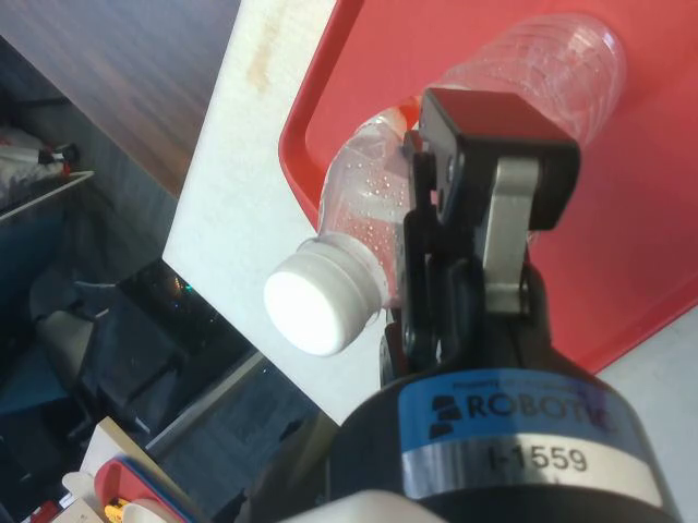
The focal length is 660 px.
[request] Flicking between left and right images of a stereo camera here, which would appear to jump less: the bottle at (x=561, y=60) or the white cap at (x=321, y=294)?
[reply] the bottle
[request] If the lens is focused on the white cap at (x=321, y=294), should I tell the photographer to turn the focus nearer or farther to sharpen the bottle at (x=561, y=60)?
[reply] farther
[request] Poking the white cap at (x=321, y=294) so it drifts toward the bottle at (x=561, y=60): right or left side, as the camera sees it?
[reply] left
[request] If you slide a card upward over the picture from the bottom, which of the white cap at (x=321, y=294) or the bottle at (x=561, y=60) disappears later?
[reply] the bottle
[request] Someone faces the lens and wants the white cap at (x=321, y=294). Starting from the bottle at (x=561, y=60), which way should they reach, their left or right?
[reply] right
[request] If you counted objects on each side of the photo's vertical midline, which side's count, right or left, would leave out the red tray at (x=618, y=258)?
[reply] left
